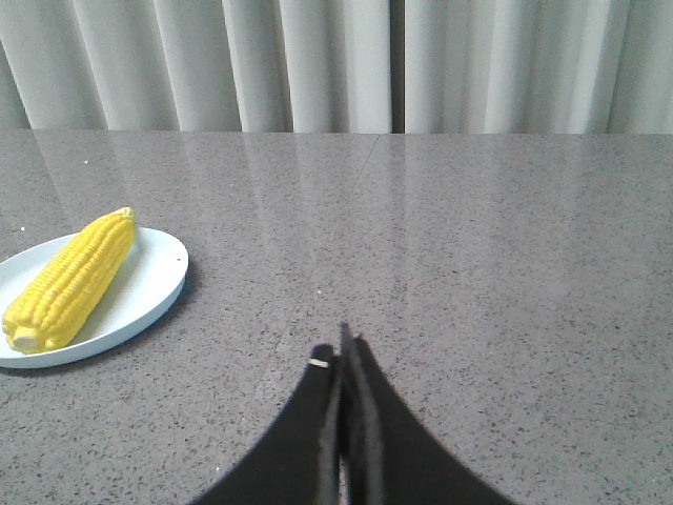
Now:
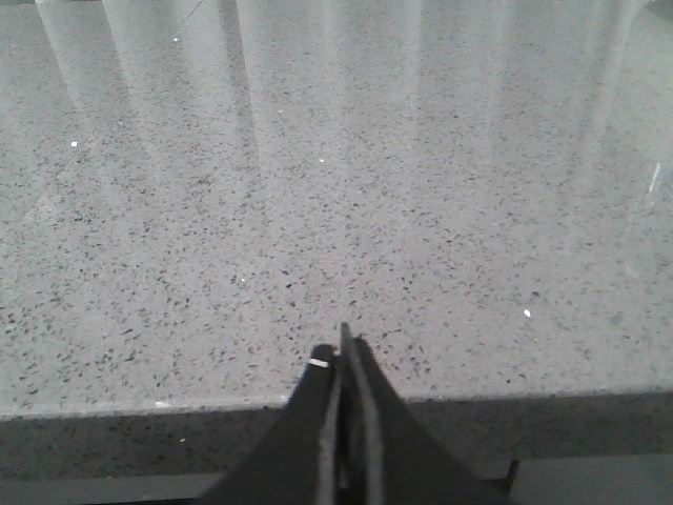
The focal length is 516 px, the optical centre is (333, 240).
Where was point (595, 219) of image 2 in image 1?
out of view
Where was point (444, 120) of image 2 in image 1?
[604, 330]
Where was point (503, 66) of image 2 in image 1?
[667, 262]
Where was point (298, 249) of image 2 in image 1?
hidden
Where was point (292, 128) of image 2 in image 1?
[460, 319]
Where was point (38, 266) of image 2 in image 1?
hidden
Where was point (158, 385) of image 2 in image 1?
out of view
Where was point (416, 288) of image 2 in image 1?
out of view
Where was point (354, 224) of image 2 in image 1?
[518, 451]
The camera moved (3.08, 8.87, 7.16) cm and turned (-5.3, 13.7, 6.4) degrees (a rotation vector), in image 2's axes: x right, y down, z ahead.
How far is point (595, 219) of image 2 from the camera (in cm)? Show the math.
In image 1: out of view, so can't triangulate
Depth ≈ 24.3 cm
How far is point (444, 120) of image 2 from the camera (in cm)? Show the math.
In image 1: (604, 330)
Lens distortion: small
Corrected for the turn = (604, 330) rotated by (5.3, -13.7, -6.4) degrees = (465, 254)
Shift in y = 254 − 120 = 134 px
Pixels from centre = 254 − 240 = 14 px
Depth = (focal length × move down − pixels from centre × move ahead) ÷ shift = (516 × 8.87 − 14 × 7.16) ÷ 134 = (4576.92 − 100.24) ÷ 134 = 4476.68 ÷ 134 = 33.4 cm
